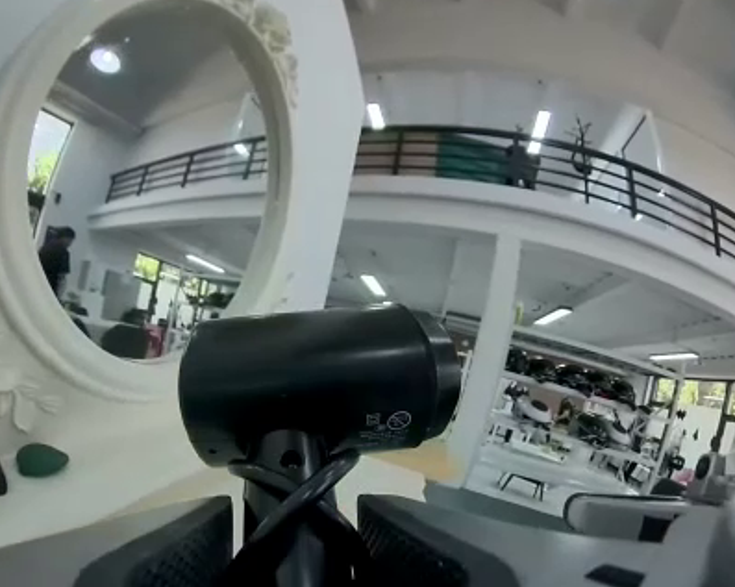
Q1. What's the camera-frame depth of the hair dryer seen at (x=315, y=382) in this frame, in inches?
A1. 4.3 inches

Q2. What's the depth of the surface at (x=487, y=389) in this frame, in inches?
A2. 94.6 inches

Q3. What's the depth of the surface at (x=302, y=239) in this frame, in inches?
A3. 29.3 inches

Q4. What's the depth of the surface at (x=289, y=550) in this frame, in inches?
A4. 2.7 inches

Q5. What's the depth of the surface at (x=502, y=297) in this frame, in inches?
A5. 101.7 inches

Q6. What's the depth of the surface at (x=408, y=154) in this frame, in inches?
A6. 133.4 inches

